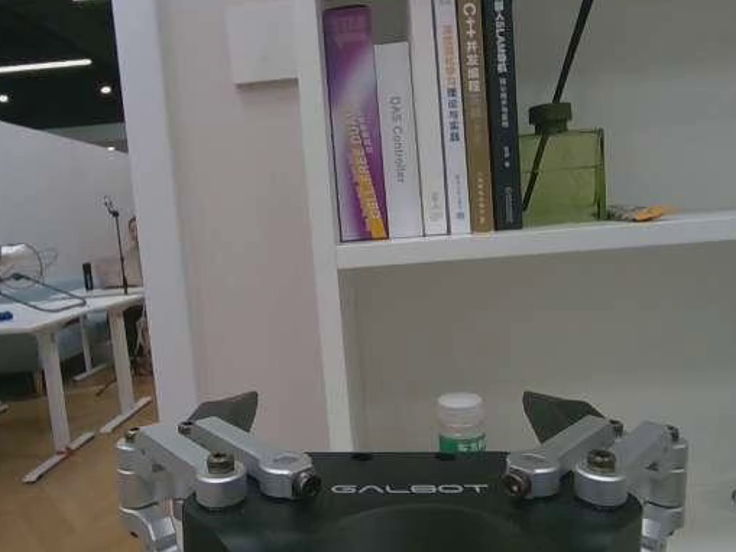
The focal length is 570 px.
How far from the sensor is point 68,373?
13.907 ft

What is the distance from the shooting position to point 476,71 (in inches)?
19.08

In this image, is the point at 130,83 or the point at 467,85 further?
the point at 130,83

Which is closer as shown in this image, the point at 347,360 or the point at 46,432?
the point at 347,360

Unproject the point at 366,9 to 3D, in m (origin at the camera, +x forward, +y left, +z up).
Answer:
(0.488, 0.001, 0.231)

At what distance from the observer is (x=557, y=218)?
55.8 cm

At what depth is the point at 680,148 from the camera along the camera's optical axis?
2.197 feet

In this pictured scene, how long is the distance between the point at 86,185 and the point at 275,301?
5.29 metres

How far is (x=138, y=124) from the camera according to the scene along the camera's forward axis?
67.9 cm

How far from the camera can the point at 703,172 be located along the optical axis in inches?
26.46

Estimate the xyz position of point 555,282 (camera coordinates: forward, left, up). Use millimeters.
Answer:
(689, -227, -8)

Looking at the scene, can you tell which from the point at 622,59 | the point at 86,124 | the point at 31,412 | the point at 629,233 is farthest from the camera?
the point at 86,124

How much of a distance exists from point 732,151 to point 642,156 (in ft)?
0.34

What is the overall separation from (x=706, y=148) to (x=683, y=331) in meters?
0.22

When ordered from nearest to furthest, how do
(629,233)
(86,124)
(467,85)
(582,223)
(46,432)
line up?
(629,233) < (467,85) < (582,223) < (46,432) < (86,124)

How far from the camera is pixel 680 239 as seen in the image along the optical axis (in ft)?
1.46

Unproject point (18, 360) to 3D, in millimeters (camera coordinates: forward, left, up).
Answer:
(3850, 2398, -580)

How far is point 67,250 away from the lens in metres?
4.86

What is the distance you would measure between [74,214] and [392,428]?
512.1cm

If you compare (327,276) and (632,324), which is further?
(632,324)

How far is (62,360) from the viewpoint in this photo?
417.6cm

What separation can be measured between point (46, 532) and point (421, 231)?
2280 mm

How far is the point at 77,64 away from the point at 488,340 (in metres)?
6.26
